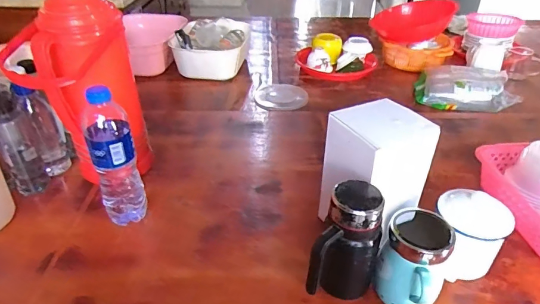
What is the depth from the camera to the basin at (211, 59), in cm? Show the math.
Edge pixels: (168, 44), (248, 44)
Physical span across the line of sight ≈ 25.7 cm
Apparent span = 248 − 168 = 80 px
Focal length ≈ 390 px
Distance = focal length × physical span ÷ apparent span = 390 × 25.7 ÷ 80 = 125.3 cm
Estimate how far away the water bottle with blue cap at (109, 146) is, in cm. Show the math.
Edge pixels: (94, 85), (132, 222)
Physical span across the line of sight ≈ 22.1 cm
Apparent span = √((132 − 94)² + (222 − 85)²) = 142 px
Distance = focal length × physical span ÷ apparent span = 390 × 22.1 ÷ 142 = 60.7 cm
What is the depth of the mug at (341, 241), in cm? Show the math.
Edge pixels: (361, 181), (333, 296)
Physical span across the line of sight ≈ 15.2 cm
Apparent span = √((361 − 333)² + (296 − 181)²) = 118 px
Distance = focal length × physical span ÷ apparent span = 390 × 15.2 ÷ 118 = 50.2 cm
